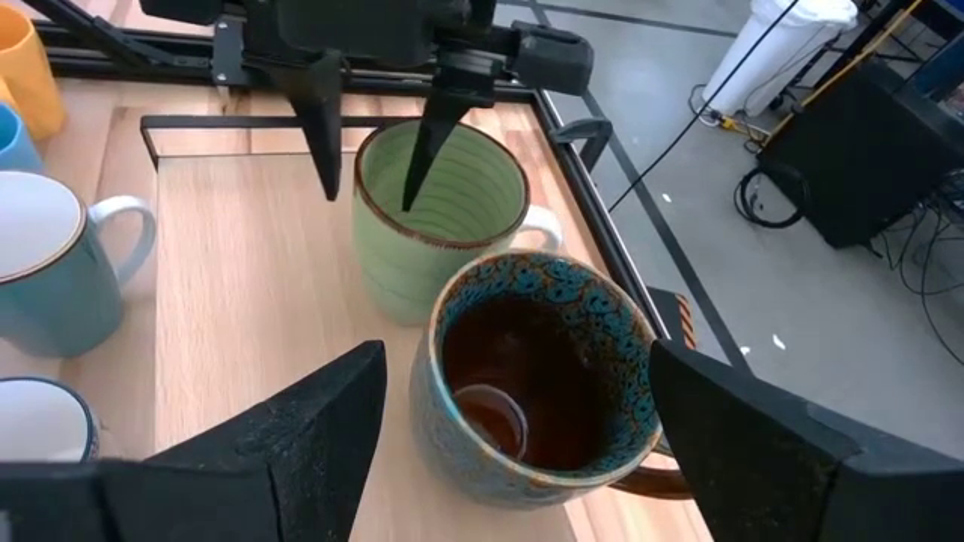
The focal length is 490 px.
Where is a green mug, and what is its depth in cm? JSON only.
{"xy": [437, 219], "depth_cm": 29.8}
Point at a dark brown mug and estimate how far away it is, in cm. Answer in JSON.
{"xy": [536, 375], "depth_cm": 26.5}
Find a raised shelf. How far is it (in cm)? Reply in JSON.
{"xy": [226, 301], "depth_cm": 28.6}
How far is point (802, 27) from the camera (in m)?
2.22
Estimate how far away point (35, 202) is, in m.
0.32
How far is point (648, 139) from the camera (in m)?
2.32
